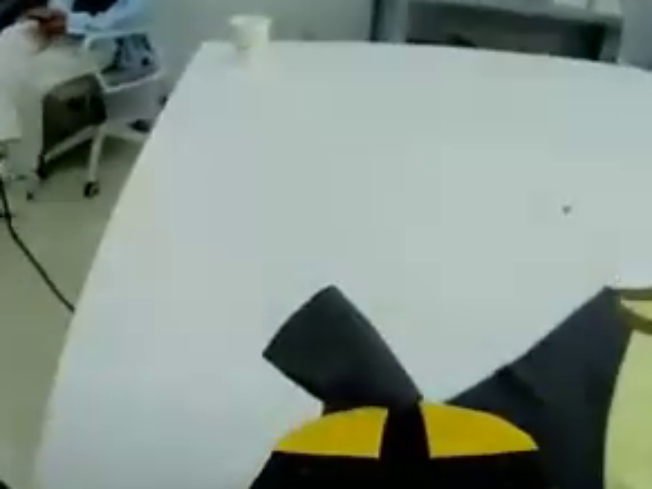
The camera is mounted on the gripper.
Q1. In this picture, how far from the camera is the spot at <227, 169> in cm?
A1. 52.3

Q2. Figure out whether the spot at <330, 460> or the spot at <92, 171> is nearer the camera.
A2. spot at <330, 460>

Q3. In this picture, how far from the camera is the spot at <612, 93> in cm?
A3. 81.3

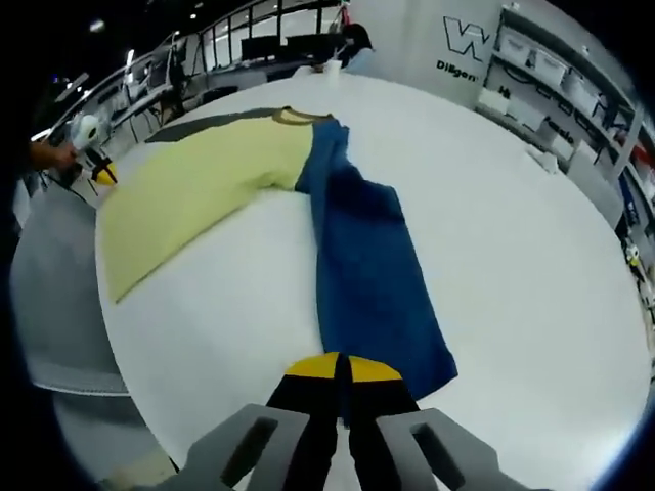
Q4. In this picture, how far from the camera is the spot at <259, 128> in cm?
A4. 32.9

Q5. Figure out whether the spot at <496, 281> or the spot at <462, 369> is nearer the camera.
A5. spot at <462, 369>

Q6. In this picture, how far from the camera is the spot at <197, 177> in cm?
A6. 24.3

